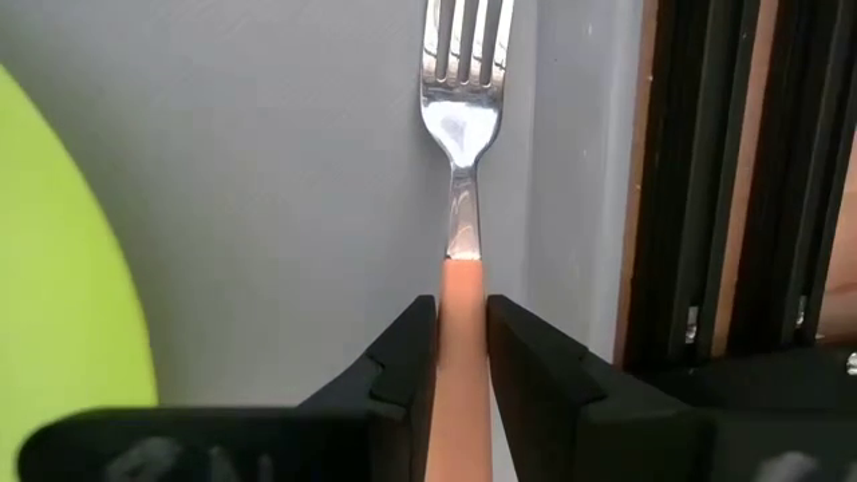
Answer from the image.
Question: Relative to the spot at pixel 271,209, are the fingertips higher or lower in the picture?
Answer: Lower.

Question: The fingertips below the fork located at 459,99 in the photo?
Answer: Yes.

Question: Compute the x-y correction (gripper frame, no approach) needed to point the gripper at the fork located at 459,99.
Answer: 0.002 metres to the left; 0.050 metres up.

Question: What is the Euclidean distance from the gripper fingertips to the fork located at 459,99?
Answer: 0.055 metres.

